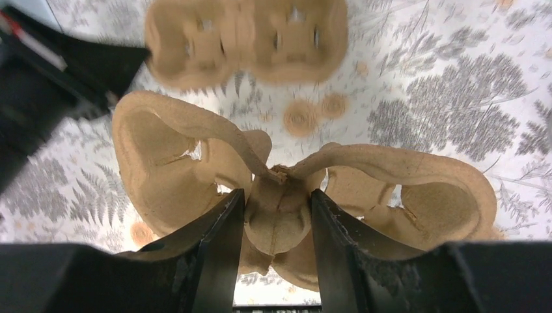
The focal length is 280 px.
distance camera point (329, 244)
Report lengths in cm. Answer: 9.0 cm
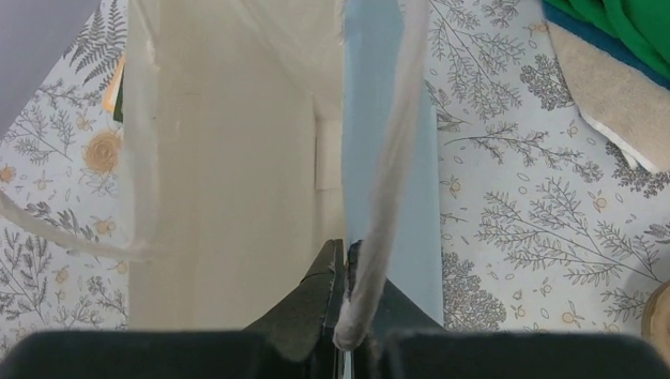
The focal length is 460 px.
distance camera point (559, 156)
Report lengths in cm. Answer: 38.2 cm
